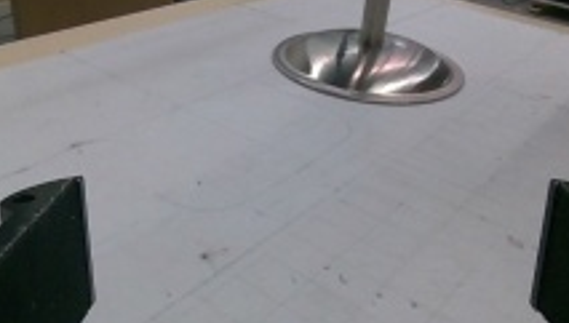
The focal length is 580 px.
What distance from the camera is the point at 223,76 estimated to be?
42.1 cm

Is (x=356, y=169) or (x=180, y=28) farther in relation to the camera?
(x=180, y=28)

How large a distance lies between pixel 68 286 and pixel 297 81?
0.343m

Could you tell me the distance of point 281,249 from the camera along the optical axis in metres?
0.256

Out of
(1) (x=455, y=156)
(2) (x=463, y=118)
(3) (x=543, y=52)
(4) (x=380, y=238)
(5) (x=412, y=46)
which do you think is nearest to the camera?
(4) (x=380, y=238)

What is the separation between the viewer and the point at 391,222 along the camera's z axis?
282mm

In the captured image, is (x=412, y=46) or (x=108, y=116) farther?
(x=412, y=46)

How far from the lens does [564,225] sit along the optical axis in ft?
0.313

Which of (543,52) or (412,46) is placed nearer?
(412,46)

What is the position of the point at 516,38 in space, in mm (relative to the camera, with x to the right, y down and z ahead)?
(221, -117, 567)

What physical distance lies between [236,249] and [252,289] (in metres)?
0.026

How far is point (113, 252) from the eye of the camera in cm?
24.3

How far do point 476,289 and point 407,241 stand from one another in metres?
0.038

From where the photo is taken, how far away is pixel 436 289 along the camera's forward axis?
243mm

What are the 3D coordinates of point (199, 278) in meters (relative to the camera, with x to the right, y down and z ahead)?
(-0.035, 0.048, 0.234)

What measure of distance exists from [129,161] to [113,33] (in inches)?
8.35

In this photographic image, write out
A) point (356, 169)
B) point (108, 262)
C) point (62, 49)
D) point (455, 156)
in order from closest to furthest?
point (108, 262) < point (356, 169) < point (455, 156) < point (62, 49)

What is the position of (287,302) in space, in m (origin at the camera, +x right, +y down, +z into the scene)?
(0.001, 0.056, 0.227)

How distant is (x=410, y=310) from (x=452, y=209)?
0.082m

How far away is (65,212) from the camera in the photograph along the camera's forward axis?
0.089 m

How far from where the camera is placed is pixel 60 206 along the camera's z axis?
0.087 metres

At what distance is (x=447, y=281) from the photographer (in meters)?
0.248

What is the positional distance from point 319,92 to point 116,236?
204mm
